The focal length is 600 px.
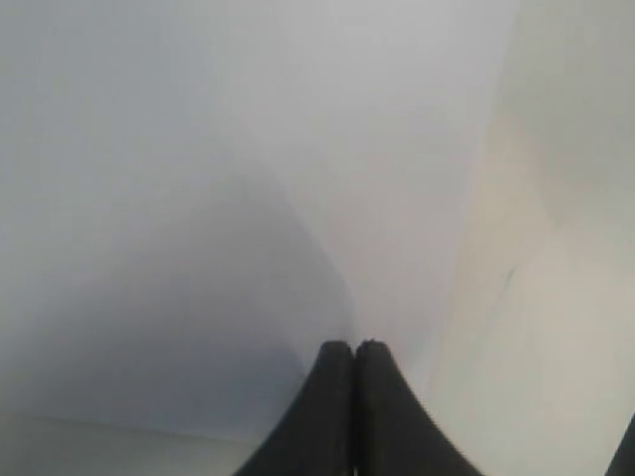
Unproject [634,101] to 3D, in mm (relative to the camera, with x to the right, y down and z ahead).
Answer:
(110, -47, 206)

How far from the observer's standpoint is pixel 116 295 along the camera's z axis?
0.323 feet

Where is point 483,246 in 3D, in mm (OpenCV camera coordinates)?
(43, 2, 156)

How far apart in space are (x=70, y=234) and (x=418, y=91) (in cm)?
8.3

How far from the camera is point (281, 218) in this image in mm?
117

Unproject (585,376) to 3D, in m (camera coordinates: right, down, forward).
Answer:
(0.084, 0.044, 0.189)

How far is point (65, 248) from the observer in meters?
0.094

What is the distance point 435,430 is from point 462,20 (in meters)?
0.105

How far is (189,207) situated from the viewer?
105 mm

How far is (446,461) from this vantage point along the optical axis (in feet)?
0.252

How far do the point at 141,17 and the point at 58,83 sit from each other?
0.018 m

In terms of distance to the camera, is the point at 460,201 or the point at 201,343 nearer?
the point at 201,343

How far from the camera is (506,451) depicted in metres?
0.165

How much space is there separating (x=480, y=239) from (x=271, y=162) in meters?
0.066

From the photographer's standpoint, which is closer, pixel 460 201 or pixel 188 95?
pixel 188 95

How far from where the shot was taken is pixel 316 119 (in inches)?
4.78

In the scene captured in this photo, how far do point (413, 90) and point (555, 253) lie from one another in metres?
0.073

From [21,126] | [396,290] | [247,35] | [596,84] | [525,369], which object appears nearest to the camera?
[21,126]

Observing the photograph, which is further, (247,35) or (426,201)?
(426,201)

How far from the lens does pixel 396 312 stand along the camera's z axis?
0.448ft

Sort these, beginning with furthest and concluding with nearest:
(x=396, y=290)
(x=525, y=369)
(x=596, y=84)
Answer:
1. (x=596, y=84)
2. (x=525, y=369)
3. (x=396, y=290)

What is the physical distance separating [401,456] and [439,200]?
7.9 centimetres

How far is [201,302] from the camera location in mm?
107
